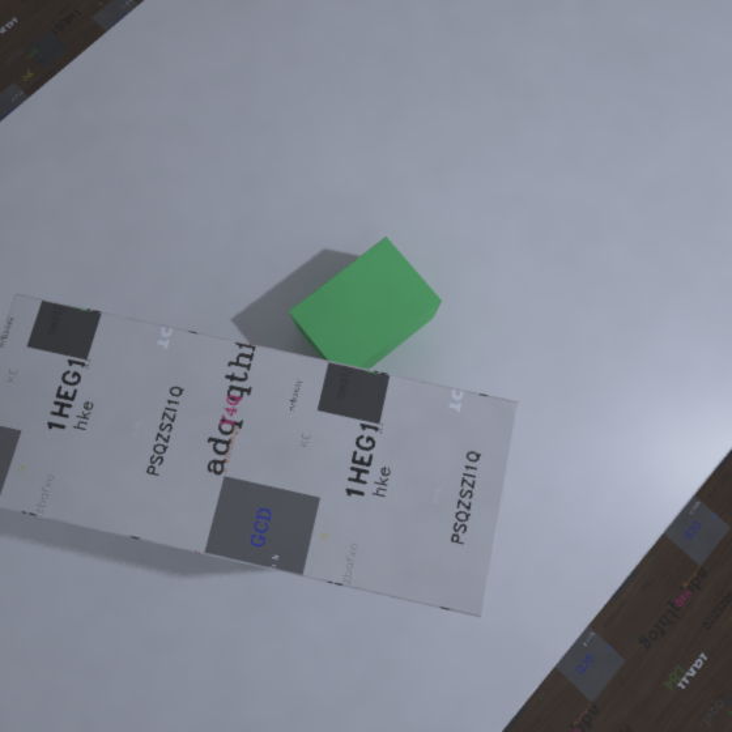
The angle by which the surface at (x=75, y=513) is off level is 0°.
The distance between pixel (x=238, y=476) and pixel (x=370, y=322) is 0.136 meters.
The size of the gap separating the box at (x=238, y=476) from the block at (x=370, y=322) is 0.008 meters.
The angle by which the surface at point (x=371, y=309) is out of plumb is 90°.
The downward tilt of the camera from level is 80°.
